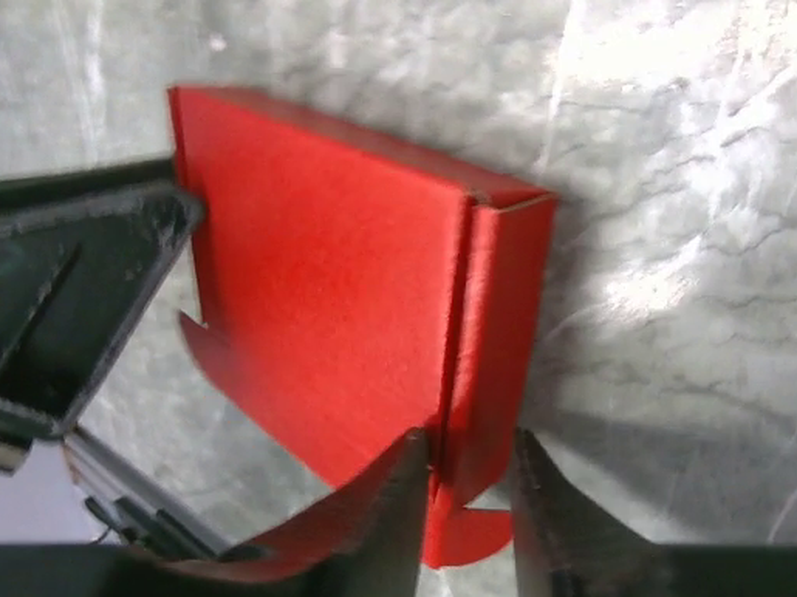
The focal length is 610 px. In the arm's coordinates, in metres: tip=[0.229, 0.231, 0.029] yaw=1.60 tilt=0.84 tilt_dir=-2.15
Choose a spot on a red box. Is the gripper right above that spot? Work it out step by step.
Red box: pixel (370, 263)
Where the gripper would land: (467, 443)
Offset right in the picture ≈ -0.025 m
Offset up in the picture ≈ 0.042 m
Picture right, in the arm's axes = (cos(yaw), sin(yaw)) = (cos(1.60), sin(1.60)) = (-0.029, 1.000)
Picture up, in the arm's axes = (-sin(yaw), cos(yaw)) = (-1.000, -0.029)
Move = offset right × picture right + offset up × picture up = -0.025 × (-0.029, 1.000) + 0.042 × (-1.000, -0.029) = (-0.041, -0.026) m
Target = tip + move = (0.229, 0.231) + (-0.041, -0.026) = (0.188, 0.205) m
Length of the move = √((-0.041)² + (-0.026)²) = 0.049 m
Lined up (within 0.02 m)? 0.049 ≥ 0.02, so no
